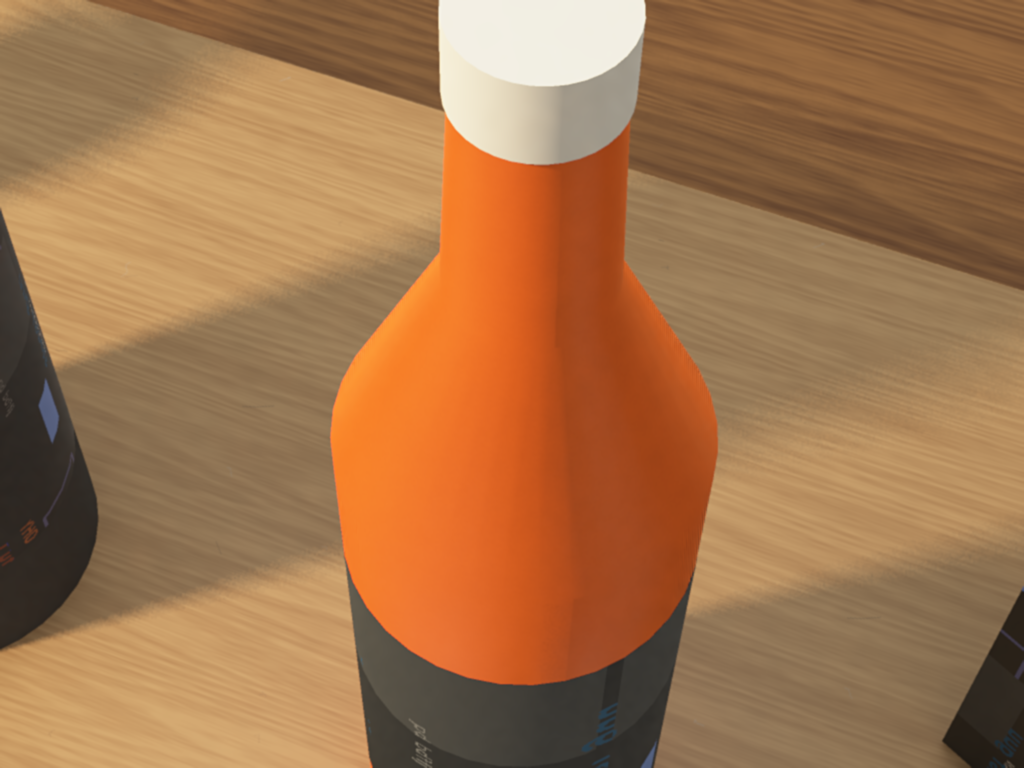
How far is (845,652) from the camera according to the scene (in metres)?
0.547

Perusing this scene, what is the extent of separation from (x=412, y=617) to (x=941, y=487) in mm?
261

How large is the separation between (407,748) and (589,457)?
0.411ft

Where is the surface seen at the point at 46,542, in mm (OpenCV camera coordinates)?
(-130, 44, 525)

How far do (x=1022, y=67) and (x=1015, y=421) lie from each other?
131.7 cm

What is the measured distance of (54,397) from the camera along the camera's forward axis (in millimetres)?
508

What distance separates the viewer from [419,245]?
0.627 metres

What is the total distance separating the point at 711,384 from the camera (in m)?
0.598

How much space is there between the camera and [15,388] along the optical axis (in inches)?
18.66

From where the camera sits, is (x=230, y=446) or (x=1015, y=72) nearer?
(x=230, y=446)

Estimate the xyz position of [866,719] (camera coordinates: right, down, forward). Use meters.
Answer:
(0.101, 0.096, 0.536)

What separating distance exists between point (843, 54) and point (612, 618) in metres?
1.544

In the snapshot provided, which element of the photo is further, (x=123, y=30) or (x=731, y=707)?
(x=123, y=30)

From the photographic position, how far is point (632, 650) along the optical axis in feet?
1.251

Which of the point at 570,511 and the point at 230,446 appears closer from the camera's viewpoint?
the point at 570,511

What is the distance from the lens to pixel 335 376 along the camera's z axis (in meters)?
0.598

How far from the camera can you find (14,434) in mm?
482

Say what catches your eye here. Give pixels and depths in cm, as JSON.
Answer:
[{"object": "bottle", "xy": [524, 426], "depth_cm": 32.5}]
